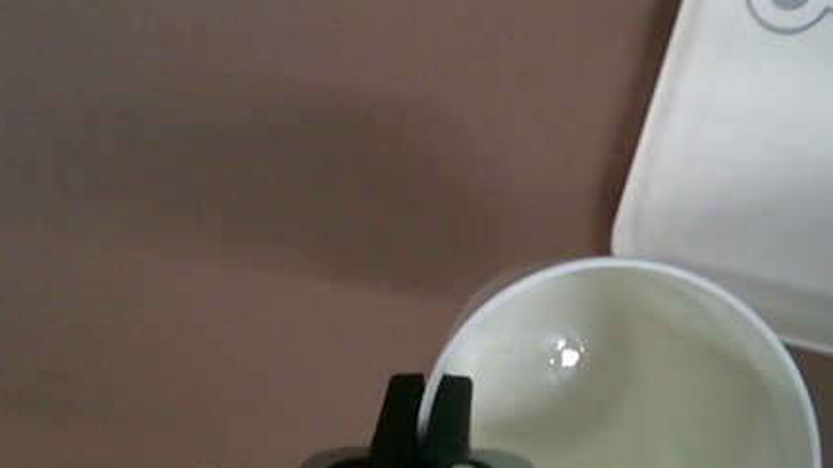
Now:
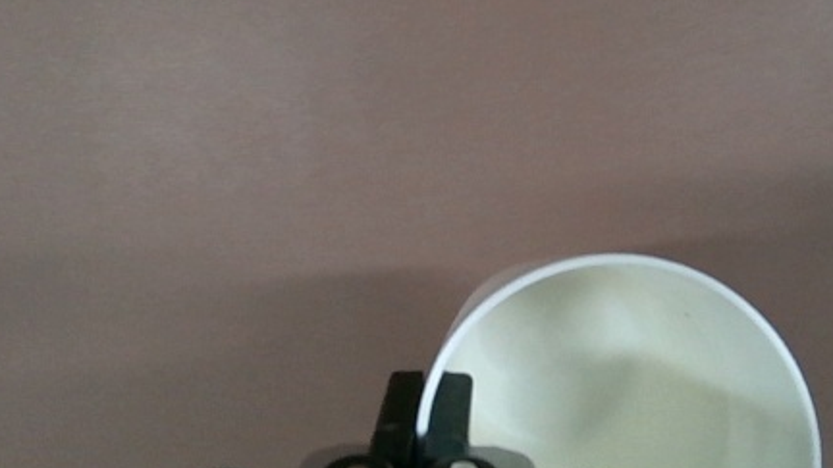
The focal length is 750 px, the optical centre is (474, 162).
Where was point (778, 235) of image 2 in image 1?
[341, 353]
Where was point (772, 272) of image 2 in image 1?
[332, 378]
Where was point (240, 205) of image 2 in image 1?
out of view
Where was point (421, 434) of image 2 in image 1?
on the gripper
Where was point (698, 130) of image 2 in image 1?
[287, 256]
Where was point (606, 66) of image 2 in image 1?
[214, 185]
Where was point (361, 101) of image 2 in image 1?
[2, 163]
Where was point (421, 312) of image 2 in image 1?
[46, 339]
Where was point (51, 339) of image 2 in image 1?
out of view
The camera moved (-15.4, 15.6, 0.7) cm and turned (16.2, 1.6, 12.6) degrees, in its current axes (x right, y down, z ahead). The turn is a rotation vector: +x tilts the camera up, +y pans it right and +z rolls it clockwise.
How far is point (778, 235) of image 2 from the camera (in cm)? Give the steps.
In image 1: (341, 353)
Lens distortion: small
With the camera's turn undone = (341, 353) rotated by (-16.2, -1.6, -12.6) degrees = (377, 636)
Shift in x = 377 - 778 = -401 px
Pixels from centre = 377 - 474 = -97 px
Depth = (focal length · move right - pixels from centre · move ahead) / shift = (750 · (-15.4) - (-97) · 0.7) / (-401) = (-11550 - (-67.9)) / (-401) = -11482.1 / (-401) = 28.6 cm
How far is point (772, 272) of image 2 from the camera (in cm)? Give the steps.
In image 1: (332, 378)
Lens distortion: small
With the camera's turn undone = (332, 378) rotated by (-16.2, -1.6, -12.6) degrees = (372, 670)
Shift in x = 372 - 772 = -400 px
Pixels from centre = 372 - 474 = -102 px
Depth = (focal length · move right - pixels from centre · move ahead) / shift = (750 · (-15.4) - (-102) · 0.7) / (-400) = (-11550 - (-71.4)) / (-400) = -11478.6 / (-400) = 28.7 cm
